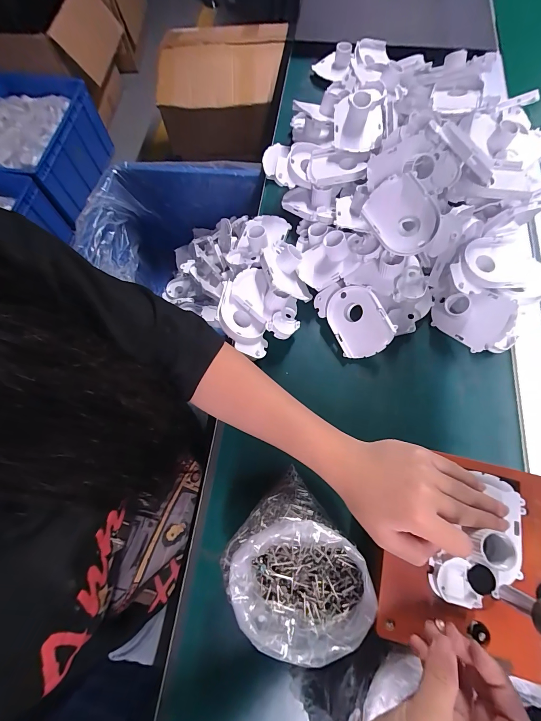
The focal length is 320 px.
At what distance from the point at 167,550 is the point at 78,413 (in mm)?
236

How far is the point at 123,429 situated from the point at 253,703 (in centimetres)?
29.0

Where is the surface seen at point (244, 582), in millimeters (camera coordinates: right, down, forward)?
(-22, 182, 260)

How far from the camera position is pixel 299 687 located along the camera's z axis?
0.283m

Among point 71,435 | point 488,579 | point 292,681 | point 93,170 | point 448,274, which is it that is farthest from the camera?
point 93,170

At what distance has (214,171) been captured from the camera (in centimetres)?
71.2

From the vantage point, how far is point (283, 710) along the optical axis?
290 millimetres

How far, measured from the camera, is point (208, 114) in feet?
3.465

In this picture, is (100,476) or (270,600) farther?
(270,600)

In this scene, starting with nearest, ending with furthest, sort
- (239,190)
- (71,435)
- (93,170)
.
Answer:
(71,435), (239,190), (93,170)

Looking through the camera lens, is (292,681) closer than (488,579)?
No

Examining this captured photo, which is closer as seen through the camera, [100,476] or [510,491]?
[100,476]

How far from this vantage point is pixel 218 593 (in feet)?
1.036

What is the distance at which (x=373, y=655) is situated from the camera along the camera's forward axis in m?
0.273

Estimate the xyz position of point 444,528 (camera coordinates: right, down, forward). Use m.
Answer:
(0.128, 0.123, 0.232)

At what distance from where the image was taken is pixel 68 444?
20.5 cm

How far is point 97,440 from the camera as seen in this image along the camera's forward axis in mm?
218

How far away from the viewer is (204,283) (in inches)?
29.30

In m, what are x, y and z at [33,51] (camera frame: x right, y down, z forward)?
(-0.814, -1.064, 1.086)

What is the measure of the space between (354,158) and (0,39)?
1.456 metres

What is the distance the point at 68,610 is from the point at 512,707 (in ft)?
0.927

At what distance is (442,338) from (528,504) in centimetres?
19.7

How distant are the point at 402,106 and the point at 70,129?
1322 millimetres
